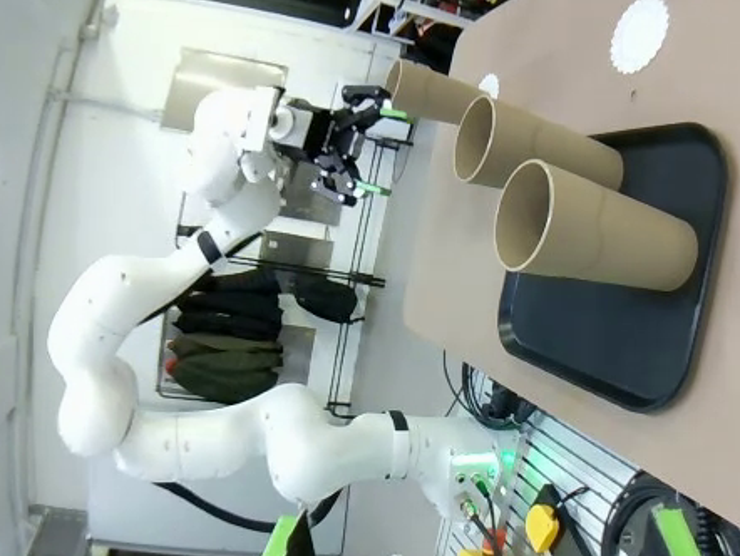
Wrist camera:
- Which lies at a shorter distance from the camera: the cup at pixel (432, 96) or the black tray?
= black tray
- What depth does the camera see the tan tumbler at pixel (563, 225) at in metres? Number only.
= 0.414
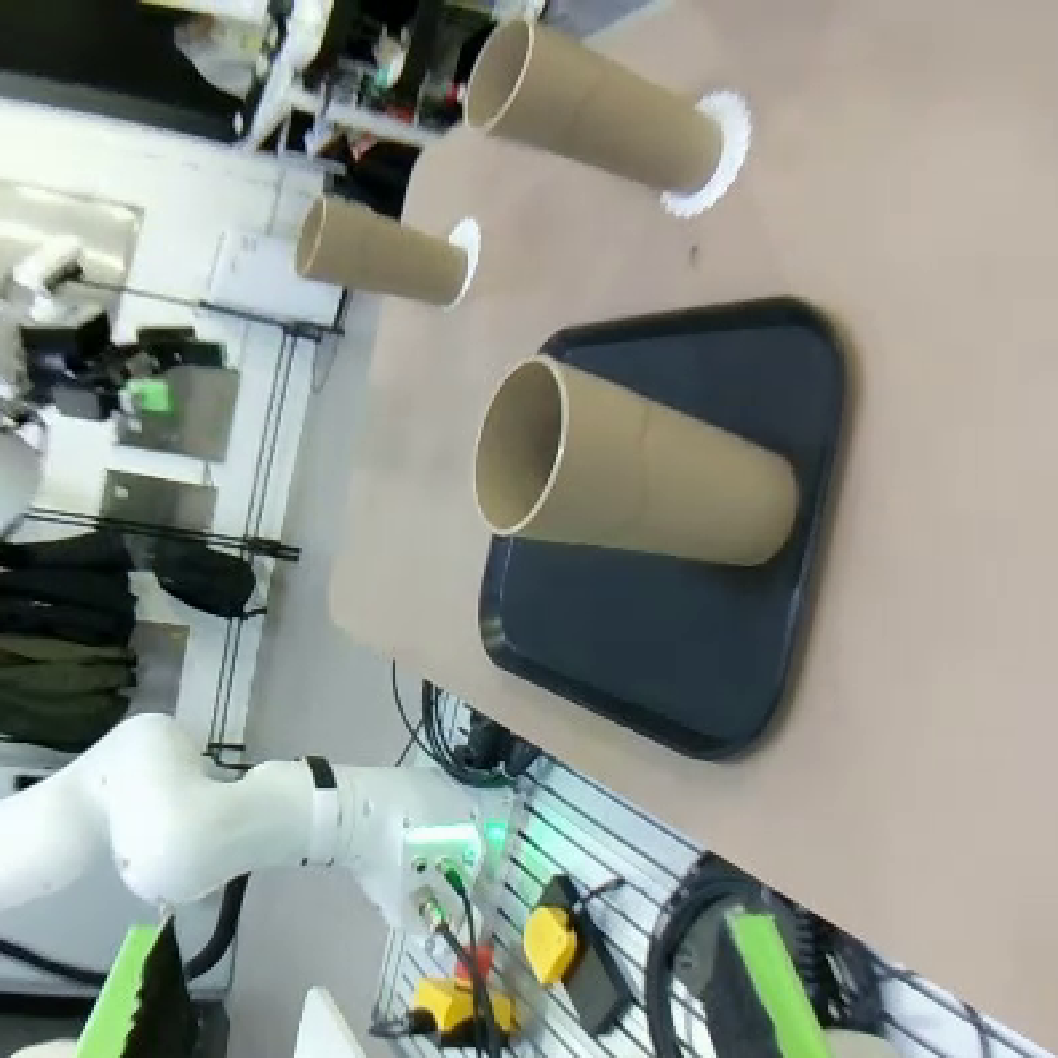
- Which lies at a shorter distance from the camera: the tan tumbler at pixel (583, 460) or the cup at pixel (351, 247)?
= tan tumbler
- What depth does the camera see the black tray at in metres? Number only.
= 0.573
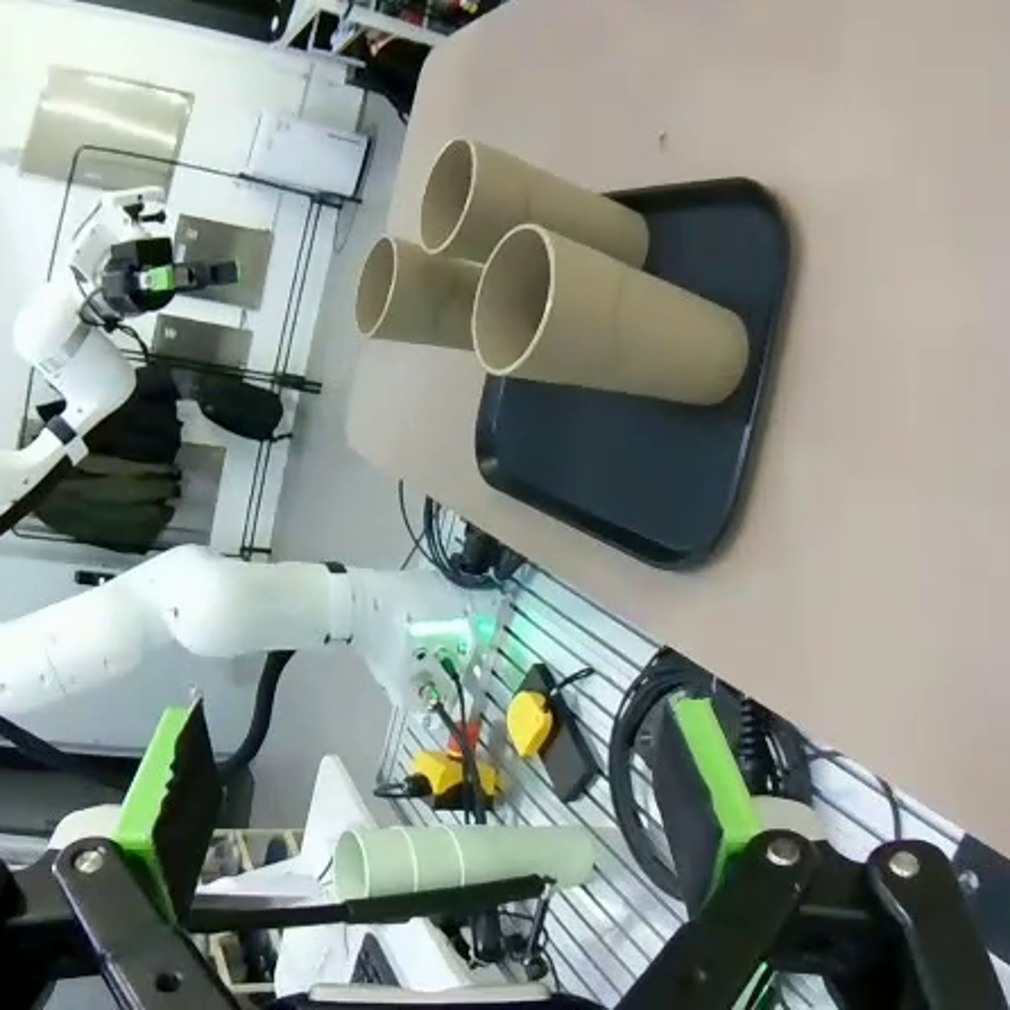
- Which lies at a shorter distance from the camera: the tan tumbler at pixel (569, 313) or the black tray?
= tan tumbler
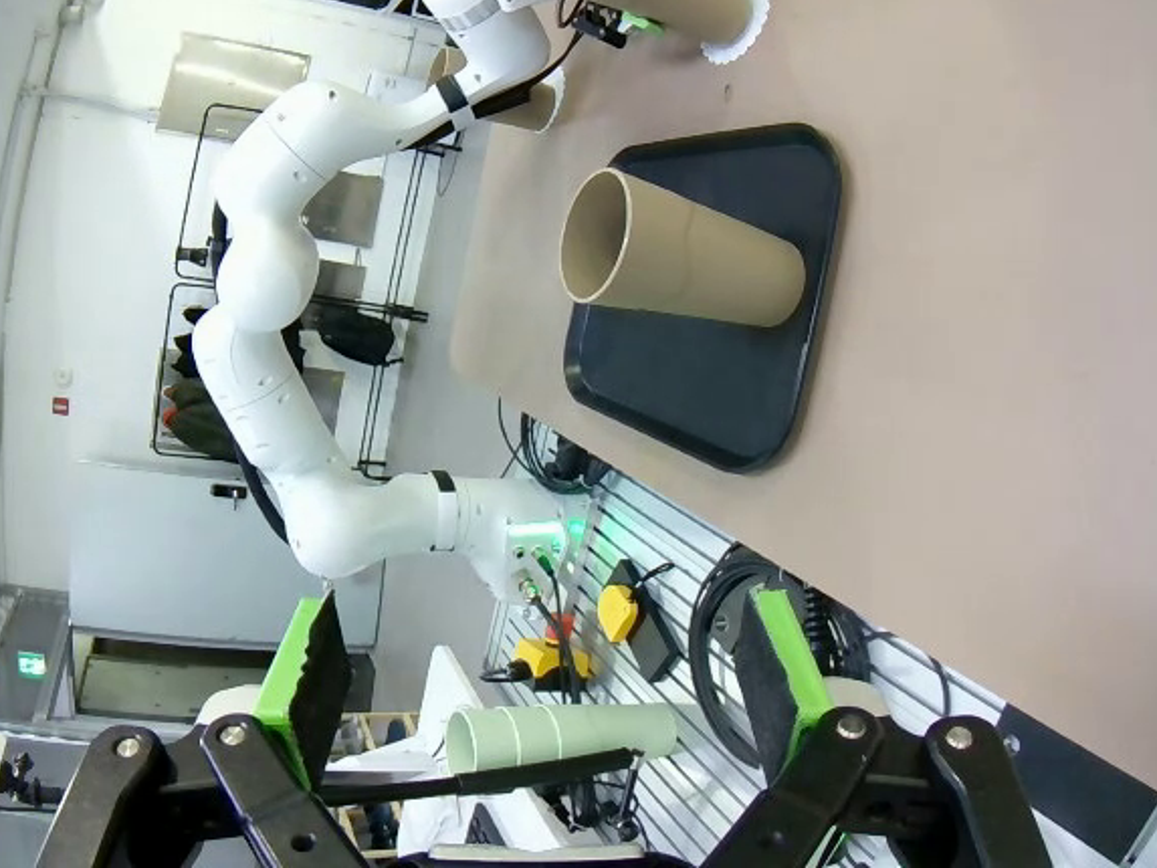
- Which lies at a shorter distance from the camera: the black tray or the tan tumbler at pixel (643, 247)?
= tan tumbler
